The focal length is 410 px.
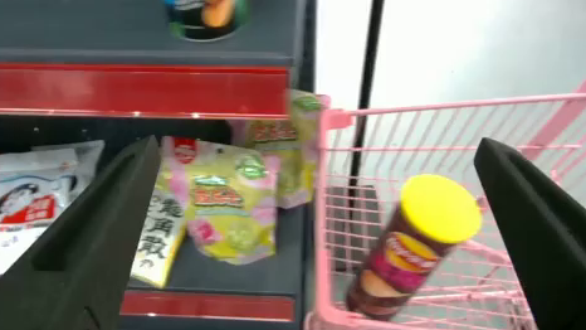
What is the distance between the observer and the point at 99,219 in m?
0.09

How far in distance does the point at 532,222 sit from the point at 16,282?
0.352ft

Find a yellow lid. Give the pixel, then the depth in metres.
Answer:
[440,208], 0.367 metres

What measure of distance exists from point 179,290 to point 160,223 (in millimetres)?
115

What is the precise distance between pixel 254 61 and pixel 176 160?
12.10 inches

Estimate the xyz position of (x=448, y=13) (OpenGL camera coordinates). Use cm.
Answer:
(78.0, 76.5, -213.4)

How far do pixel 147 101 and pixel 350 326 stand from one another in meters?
0.27

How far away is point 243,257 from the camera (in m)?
0.65

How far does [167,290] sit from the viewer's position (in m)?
0.64

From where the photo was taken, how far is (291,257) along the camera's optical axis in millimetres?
669

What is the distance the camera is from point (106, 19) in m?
0.36

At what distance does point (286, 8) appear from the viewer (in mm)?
363

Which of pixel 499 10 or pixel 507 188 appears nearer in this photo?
pixel 507 188

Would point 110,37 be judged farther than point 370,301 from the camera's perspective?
No

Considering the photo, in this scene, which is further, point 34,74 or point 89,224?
point 34,74

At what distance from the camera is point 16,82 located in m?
0.33

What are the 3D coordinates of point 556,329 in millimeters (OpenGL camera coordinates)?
(55, -35, -89)

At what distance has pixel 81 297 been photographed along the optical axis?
0.08m
